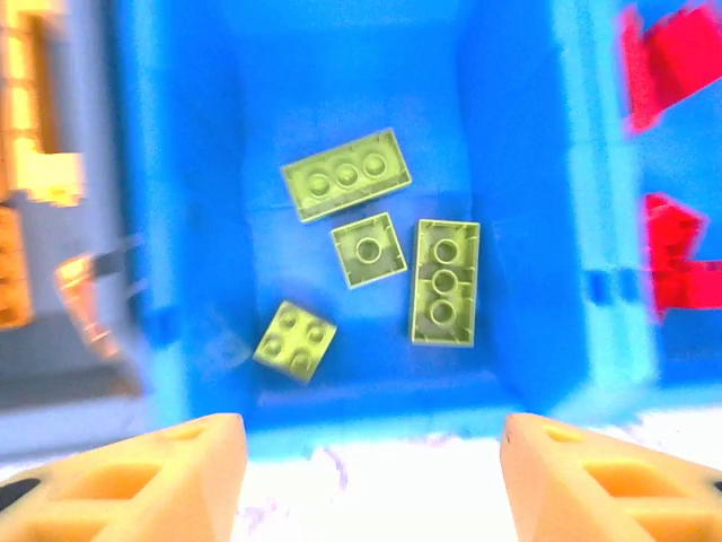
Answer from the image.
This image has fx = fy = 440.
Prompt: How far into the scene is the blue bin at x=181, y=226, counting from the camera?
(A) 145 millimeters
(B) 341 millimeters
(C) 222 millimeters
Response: A

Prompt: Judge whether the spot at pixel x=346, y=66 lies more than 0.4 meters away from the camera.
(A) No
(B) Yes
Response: A

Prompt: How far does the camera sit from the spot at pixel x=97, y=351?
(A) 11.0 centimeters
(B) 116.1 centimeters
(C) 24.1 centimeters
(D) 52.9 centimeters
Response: C

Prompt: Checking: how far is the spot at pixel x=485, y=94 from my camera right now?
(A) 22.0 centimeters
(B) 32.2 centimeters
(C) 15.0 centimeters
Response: A

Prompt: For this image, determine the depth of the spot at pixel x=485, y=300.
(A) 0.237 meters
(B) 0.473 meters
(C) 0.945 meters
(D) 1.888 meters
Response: A

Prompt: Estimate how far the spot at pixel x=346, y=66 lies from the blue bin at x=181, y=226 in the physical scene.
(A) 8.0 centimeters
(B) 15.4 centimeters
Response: B

